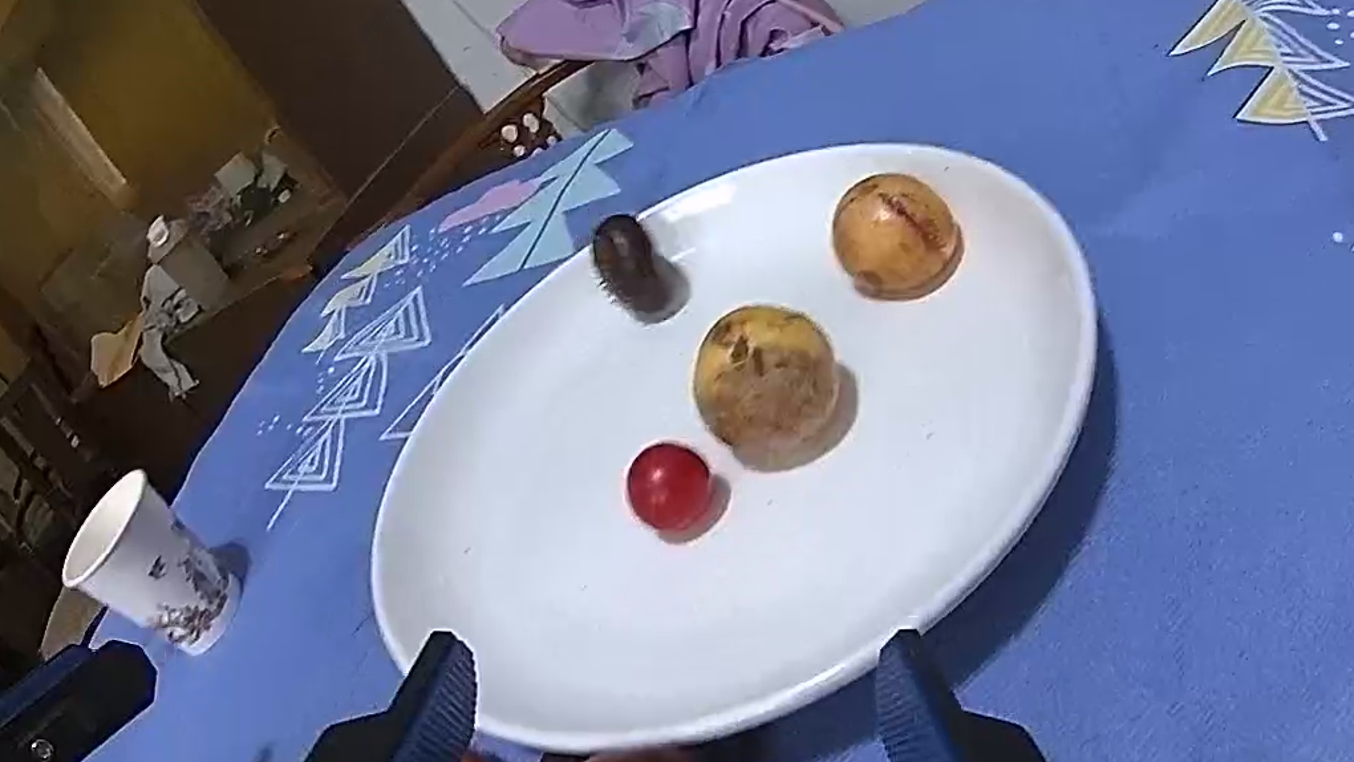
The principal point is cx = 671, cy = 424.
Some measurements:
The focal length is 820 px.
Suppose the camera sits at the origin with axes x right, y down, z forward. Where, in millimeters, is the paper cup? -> [-265, 65, 337]
